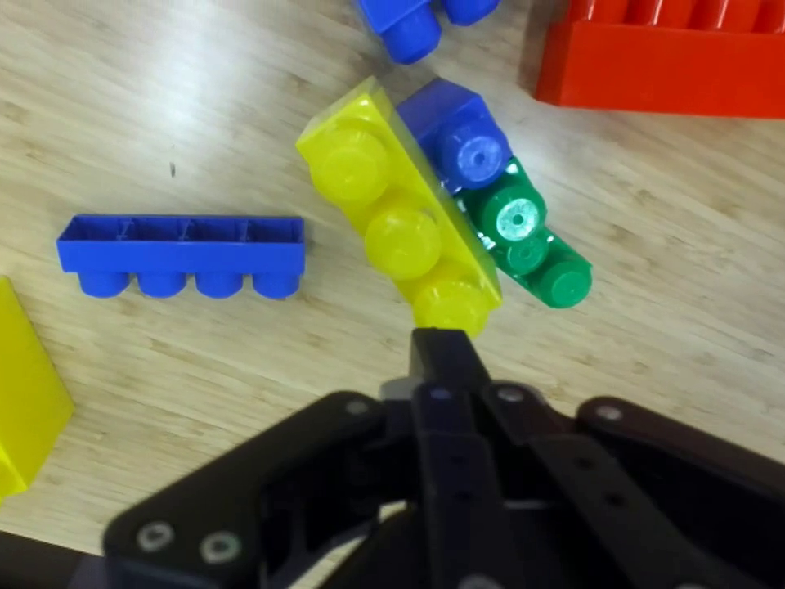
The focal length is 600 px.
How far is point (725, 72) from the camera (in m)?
0.284
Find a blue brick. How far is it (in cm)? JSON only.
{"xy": [159, 248], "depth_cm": 32.4}
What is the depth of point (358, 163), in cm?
19.7
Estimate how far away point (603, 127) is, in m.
0.325
